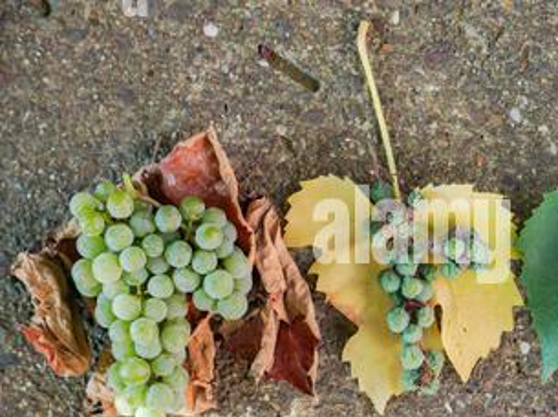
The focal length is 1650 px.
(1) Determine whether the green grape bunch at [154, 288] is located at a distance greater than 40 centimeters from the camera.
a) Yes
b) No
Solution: a)
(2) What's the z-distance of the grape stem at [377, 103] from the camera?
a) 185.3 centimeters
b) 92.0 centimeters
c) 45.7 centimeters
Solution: b)
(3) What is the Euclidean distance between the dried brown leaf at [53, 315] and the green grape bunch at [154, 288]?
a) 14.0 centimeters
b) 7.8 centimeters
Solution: b)
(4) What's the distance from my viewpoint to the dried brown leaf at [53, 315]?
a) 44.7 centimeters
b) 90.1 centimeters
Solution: b)
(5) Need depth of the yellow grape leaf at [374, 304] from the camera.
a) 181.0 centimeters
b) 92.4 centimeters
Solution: b)
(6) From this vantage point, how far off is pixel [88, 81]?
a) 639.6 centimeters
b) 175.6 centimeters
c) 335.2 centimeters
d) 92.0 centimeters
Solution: d)
